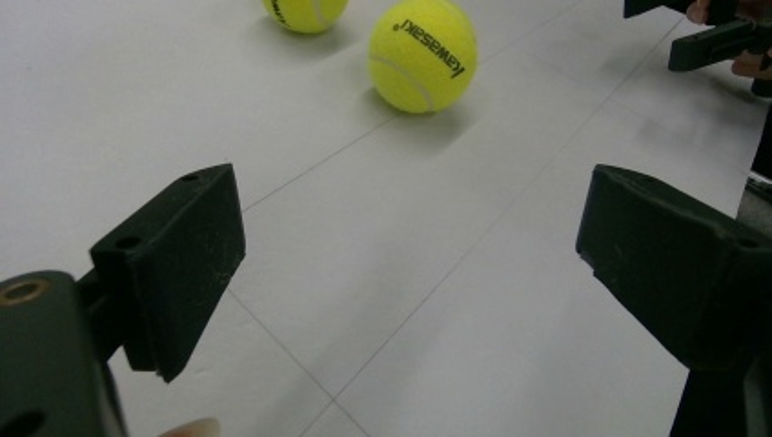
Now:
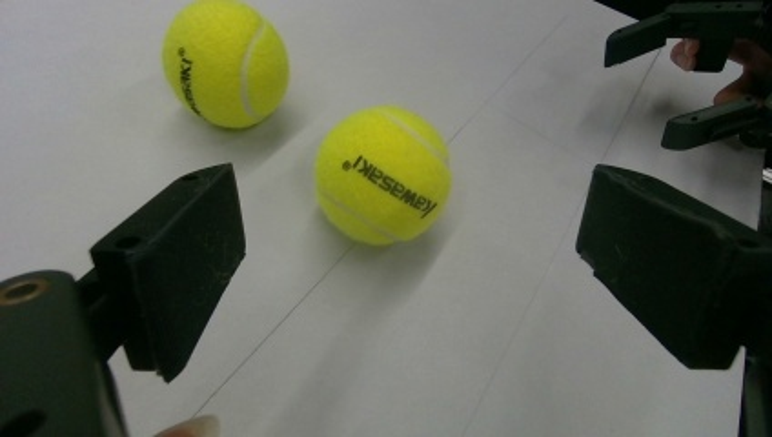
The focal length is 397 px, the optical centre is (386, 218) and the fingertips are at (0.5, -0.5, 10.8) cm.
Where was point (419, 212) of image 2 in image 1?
[450, 70]
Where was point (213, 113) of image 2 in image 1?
[292, 20]
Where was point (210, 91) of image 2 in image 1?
[291, 2]
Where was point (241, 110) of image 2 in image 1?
[313, 15]
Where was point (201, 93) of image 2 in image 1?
[285, 3]
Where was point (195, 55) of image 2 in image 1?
out of view
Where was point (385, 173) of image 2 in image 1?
[425, 31]
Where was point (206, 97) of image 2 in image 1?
[289, 5]
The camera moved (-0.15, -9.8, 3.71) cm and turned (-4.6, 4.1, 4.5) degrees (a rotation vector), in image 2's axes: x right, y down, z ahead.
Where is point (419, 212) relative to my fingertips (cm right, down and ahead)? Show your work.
Same point in image 1: (450, 70)
Lens distortion: small
With the camera's turn undone = (450, 70) rotated by (4.6, -4.1, -4.5) degrees = (410, 30)
Parallax in y = 30 - 212 = -182 px
Pixels from centre = 30 - 218 = -188 px
Depth = (focal length × move down - pixels from centre × move ahead) / parallax = (397 × (-9.8) - (-188) × 3.71) / (-182) = (-3890.6 - (-697.48)) / (-182) = -3193.12 / (-182) = 17.5 cm
Right of the camera = (x - centre x) × depth / focal length = (419 - 386) × 17.5 / 397 = 1.5 cm
Down from the camera = (y - centre y) × depth / focal length = (212 - 218) × 17.5 / 397 = -0.3 cm
From the fingertips = (right, down, depth) - fingertips = (1.5, -0.3, 17.5) - (0.5, -0.5, 10.8) = (1.0, 0.2, 6.7) cm
Between the fingers? no
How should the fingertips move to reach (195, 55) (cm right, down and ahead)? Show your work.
Same point in image 1: out of view, so can't triangulate
Estimated depth ≈ 19.2 cm
Right of the camera = (x - centre x) × depth / focal length = (195 - 386) × 19.2 / 397 = -9.2 cm
Down from the camera = (y - centre y) × depth / focal length = (55 - 218) × 19.2 / 397 = -7.9 cm
From the fingertips = (right, down, depth) - fingertips = (-9.2, -7.9, 19.2) - (0.5, -0.5, 10.8) = (-9.7, -7.4, 8.4) cm
Between the fingers? no
